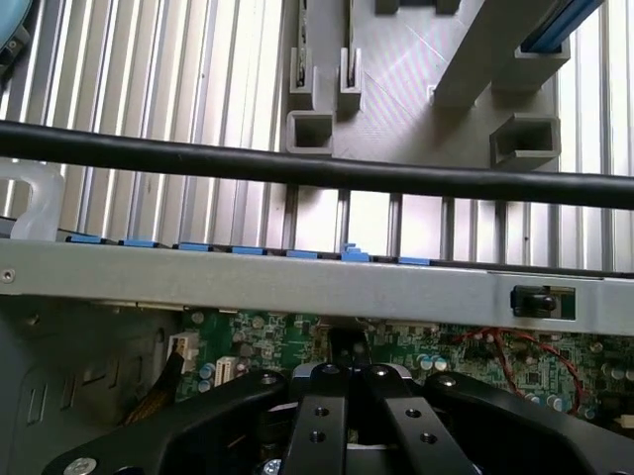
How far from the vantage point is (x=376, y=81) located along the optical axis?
298mm

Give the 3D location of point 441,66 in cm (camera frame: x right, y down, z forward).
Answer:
(9.7, -13.6, 29.9)

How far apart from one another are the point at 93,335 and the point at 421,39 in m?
0.300

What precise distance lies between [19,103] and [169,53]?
0.410 feet

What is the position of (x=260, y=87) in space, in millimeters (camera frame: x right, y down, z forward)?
(-44, -122, 305)

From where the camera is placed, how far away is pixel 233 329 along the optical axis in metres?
0.267

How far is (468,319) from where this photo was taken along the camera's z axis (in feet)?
0.379

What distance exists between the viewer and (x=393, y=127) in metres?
0.294

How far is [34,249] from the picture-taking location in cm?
11.8

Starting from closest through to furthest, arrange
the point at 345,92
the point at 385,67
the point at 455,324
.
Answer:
the point at 455,324, the point at 345,92, the point at 385,67

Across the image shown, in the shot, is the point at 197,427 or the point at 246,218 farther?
the point at 246,218

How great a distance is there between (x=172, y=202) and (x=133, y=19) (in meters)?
0.159

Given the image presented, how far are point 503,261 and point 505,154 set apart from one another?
3.08 inches

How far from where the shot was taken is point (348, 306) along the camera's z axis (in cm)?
11.6

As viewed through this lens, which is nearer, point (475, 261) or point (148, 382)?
point (148, 382)

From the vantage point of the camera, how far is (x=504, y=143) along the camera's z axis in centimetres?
28.0

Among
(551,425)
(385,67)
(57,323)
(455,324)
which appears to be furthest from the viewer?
(385,67)

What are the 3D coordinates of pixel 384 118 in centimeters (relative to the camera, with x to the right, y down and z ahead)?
(5.2, -9.4, 29.5)

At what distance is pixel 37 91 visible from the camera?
307mm

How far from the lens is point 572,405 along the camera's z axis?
0.253 metres

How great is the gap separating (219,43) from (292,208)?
14.8 centimetres

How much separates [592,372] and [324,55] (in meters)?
0.295
